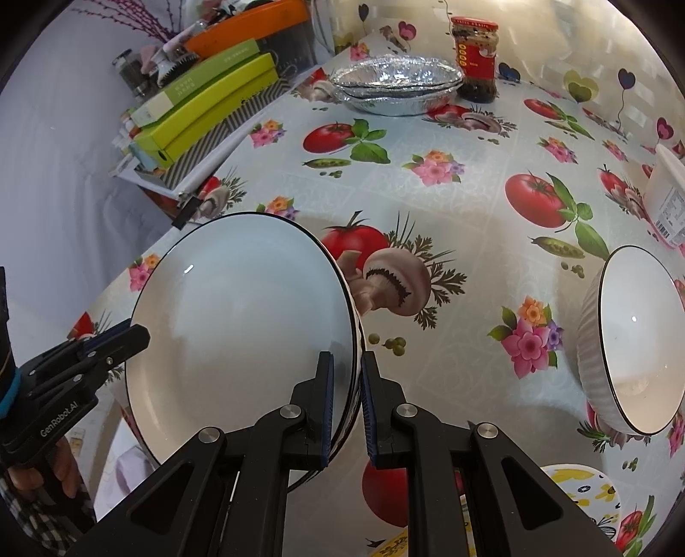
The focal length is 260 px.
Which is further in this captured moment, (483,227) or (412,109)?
(412,109)

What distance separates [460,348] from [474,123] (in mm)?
276

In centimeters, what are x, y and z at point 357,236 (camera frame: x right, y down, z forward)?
(1.3, -4.5, 21.1)

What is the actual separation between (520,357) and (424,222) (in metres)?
0.128

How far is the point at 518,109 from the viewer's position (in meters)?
0.251

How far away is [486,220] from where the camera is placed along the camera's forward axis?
0.189m

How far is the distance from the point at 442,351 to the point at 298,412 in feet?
0.371

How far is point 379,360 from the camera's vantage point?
166 millimetres

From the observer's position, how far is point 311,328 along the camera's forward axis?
0.465 ft

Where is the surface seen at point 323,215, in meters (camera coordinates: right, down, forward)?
(-0.017, -0.068, 0.231)

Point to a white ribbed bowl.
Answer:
(634, 343)

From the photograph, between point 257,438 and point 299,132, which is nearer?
point 257,438

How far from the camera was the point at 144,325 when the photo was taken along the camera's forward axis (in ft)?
0.509

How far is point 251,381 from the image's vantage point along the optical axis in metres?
0.146

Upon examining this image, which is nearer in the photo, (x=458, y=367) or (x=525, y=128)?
(x=458, y=367)

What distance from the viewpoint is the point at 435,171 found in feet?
0.734

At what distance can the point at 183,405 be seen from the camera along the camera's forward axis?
147 millimetres
